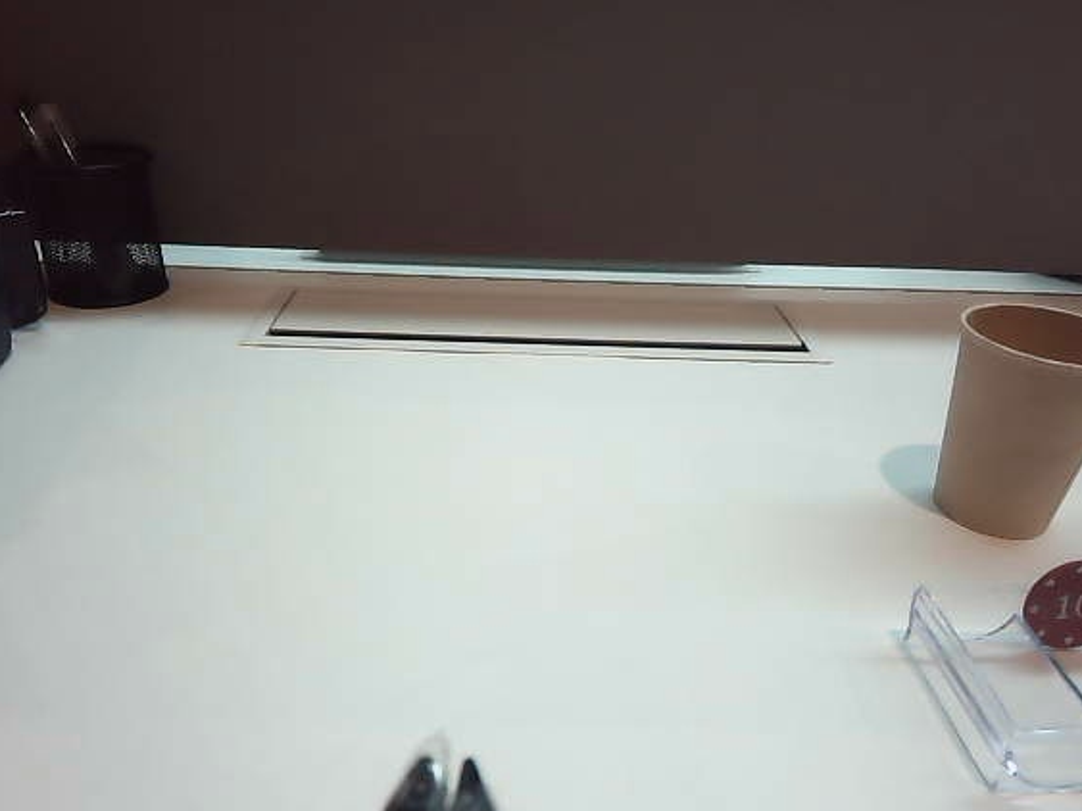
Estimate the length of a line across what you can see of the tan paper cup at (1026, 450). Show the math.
Actual size ≈ 11.1 cm
Edges: (1013, 537), (1050, 307)
Apparent size = √((1050 - 1013)² + (537 - 307)²) = 233 px
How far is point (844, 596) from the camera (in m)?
0.368
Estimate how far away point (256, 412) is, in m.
0.494
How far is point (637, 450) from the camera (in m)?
0.471
